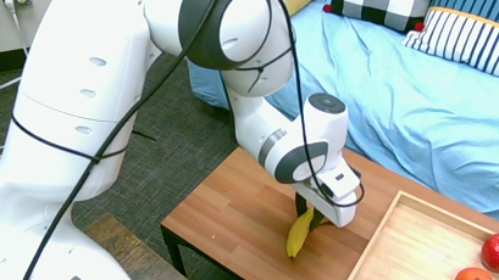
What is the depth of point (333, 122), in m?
0.853
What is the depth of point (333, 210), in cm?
97.8
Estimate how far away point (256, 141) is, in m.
0.866
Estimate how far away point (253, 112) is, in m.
0.855
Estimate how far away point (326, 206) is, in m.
0.992
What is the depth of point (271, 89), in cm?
65.5
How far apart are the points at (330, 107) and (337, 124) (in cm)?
3.3
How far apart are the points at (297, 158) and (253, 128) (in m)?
0.104
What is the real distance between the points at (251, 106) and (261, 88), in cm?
18.2
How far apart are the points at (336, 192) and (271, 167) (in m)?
0.148
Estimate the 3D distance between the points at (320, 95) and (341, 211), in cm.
23.2
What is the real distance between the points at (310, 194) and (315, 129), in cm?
21.6
